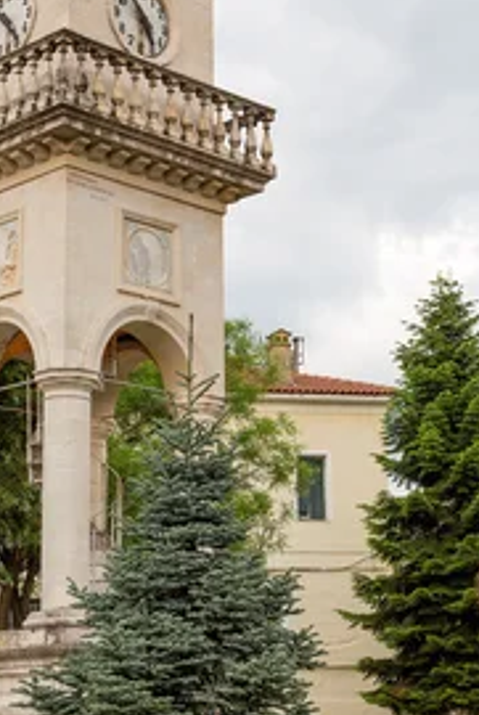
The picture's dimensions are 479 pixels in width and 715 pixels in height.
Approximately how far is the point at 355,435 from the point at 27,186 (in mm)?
22728

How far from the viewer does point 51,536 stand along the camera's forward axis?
17.5 meters

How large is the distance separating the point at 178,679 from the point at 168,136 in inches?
409

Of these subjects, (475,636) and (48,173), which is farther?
(475,636)

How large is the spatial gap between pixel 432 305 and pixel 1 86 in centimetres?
1816

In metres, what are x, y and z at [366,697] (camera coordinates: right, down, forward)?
(2.72, 7.29, 32.69)

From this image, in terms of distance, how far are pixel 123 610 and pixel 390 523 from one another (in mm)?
24422

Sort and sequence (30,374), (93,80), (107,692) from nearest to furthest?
(107,692)
(93,80)
(30,374)

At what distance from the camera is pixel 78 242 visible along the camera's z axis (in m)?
18.0

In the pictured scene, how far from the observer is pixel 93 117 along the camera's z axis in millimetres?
17841

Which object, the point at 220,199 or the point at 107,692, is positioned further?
the point at 220,199

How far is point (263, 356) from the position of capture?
3144 cm

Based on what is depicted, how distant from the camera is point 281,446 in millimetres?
30549

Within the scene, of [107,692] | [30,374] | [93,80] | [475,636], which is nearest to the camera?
[107,692]

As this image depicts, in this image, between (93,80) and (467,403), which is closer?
(93,80)

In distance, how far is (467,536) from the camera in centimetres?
3269

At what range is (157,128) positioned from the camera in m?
18.8

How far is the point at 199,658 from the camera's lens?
9.60 meters

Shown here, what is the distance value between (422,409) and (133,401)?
838 centimetres

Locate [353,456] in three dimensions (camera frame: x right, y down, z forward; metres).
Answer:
(3.00, 2.62, 40.14)

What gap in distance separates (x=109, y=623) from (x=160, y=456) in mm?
1183

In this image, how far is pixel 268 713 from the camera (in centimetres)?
997

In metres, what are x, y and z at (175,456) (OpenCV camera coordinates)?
(-0.43, 0.68, 10.35)
